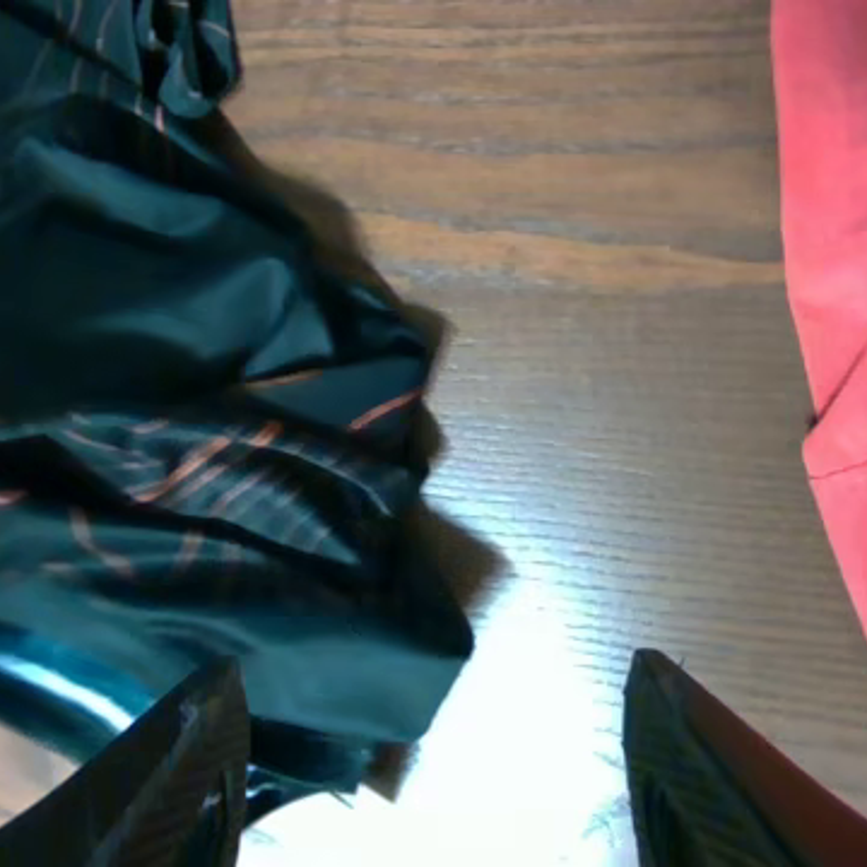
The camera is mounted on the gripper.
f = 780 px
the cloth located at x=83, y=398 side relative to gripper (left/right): left
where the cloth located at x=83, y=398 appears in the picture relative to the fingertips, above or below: above
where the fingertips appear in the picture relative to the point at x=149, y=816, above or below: above
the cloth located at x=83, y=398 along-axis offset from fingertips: 0.17 m
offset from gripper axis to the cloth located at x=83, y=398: left by 0.12 m; down by 0.03 m
